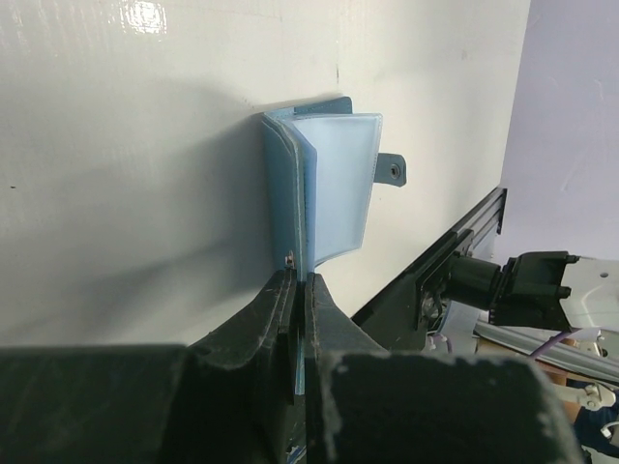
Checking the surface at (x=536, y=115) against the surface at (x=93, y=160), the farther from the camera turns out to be the surface at (x=536, y=115).
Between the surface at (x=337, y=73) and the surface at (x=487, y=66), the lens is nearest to the surface at (x=337, y=73).
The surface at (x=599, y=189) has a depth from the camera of 621 millimetres.
